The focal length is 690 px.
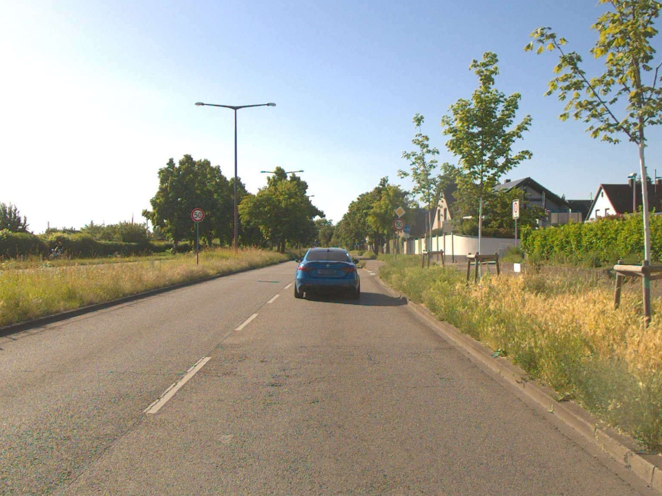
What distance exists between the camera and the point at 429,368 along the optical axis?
29.3ft

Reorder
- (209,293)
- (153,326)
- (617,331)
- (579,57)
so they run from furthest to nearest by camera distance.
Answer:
(209,293) → (153,326) → (579,57) → (617,331)

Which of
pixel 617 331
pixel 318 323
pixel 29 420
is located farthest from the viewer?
pixel 318 323

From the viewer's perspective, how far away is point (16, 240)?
6110 cm

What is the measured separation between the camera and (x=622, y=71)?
8367 millimetres

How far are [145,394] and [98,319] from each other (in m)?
7.53

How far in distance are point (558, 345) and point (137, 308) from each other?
11011mm

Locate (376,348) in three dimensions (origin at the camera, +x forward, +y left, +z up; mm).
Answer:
(10401, -686, -1435)

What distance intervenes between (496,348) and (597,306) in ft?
5.16

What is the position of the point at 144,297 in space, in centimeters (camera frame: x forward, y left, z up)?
(1972, 533, -134)

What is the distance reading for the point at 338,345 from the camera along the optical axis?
10.7 m

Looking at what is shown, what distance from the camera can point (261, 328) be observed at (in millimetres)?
12585

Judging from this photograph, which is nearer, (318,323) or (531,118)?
(318,323)

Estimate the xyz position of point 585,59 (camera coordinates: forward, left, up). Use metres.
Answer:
(9.05, -3.32, 2.34)

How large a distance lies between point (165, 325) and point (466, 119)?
868cm

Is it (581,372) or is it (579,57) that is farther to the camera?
(579,57)

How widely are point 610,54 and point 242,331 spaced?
7.16 metres

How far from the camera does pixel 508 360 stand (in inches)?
352

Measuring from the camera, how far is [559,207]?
68.8m

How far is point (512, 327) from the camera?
31.2 ft

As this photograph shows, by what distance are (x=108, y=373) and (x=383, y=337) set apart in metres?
4.94

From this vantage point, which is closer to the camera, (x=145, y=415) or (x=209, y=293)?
(x=145, y=415)

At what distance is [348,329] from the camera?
12.7 metres
